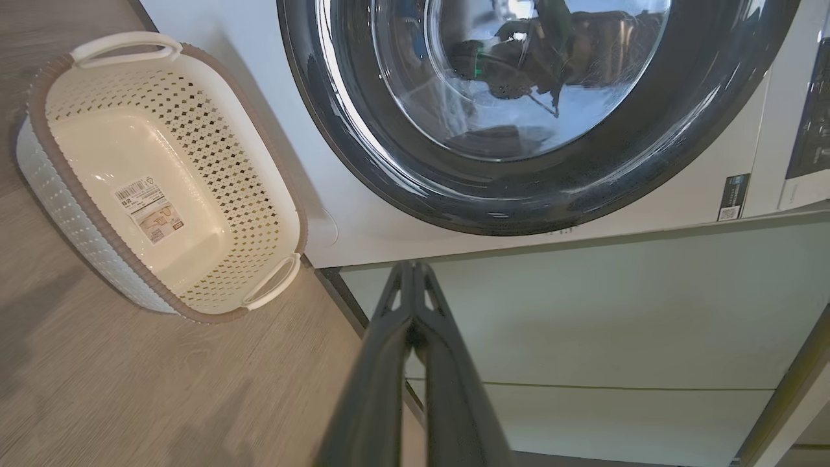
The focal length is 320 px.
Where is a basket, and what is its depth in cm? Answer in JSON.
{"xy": [154, 169], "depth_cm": 42.1}
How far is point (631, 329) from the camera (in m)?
0.541
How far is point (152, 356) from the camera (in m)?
0.393
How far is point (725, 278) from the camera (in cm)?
43.3
